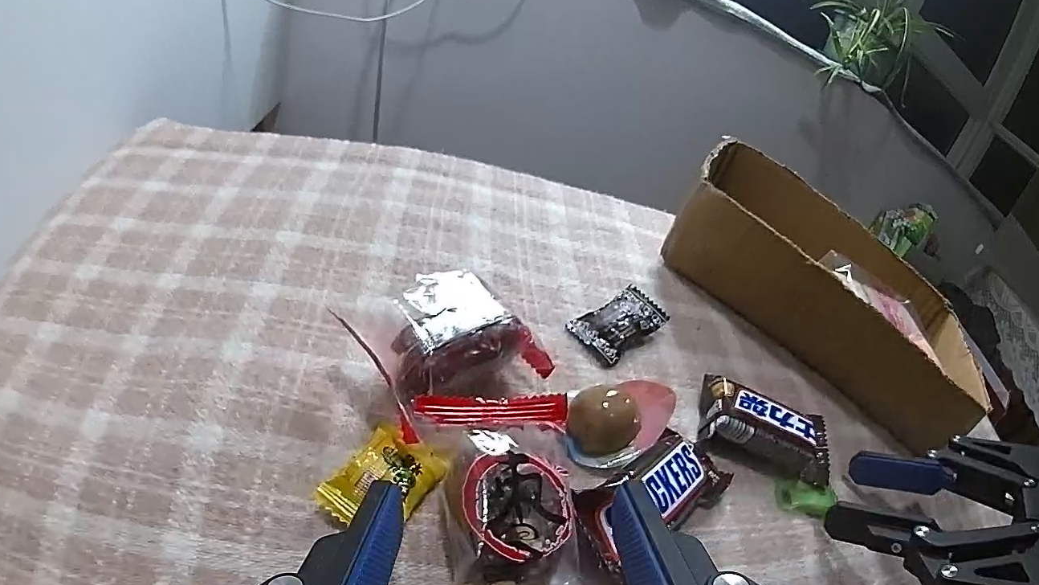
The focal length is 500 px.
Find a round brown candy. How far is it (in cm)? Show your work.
Location: (604, 419)
Edges: (594, 385), (610, 453)
Size in pixels = √((610 − 594)² + (453 − 385)²) = 70 px
Physical size ≈ 2.7 cm
Depth = focal length × physical size / size in pixels = 500 × 2.7 / 70 = 19.3 cm
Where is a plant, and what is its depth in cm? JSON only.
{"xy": [871, 38], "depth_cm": 47.3}
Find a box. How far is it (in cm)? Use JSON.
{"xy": [751, 237], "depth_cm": 24.6}
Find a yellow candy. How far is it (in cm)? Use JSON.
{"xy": [412, 466], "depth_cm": 15.0}
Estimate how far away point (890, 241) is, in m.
0.75
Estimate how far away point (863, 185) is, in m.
0.73
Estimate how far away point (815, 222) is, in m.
0.36
